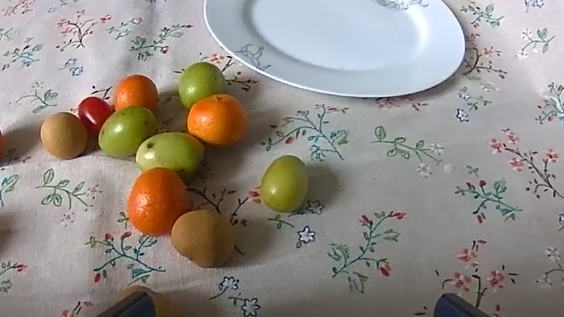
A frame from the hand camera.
Direction check: does moving the brown fruit at (201, 236) to the white plate at (317, 21) mean going left or right in the image? -> right
So if the green fruit at (285, 183) were to go to where the white plate at (317, 21) is, what's that move in the camera's left/right, up/down and forward/back? Use inches. A rough figure will do. Use signs: + is right and down and forward. -> 1, -5, 4
is the brown fruit at (201, 236) too wide for a gripper opening of 3 inches? True or false? -> False
Assuming the green fruit at (285, 183) stays put, should the brown fruit at (201, 236) be carried down or up in the picture to reach it? -> up
Is the 0.44 inches opening of the gripper too small for the green fruit at (285, 183)? True or false? -> True
If the robot picked up the white plate at (317, 21) and set it down at the brown fruit at (201, 236), would the object move farther from the camera or closer to the camera? -> closer
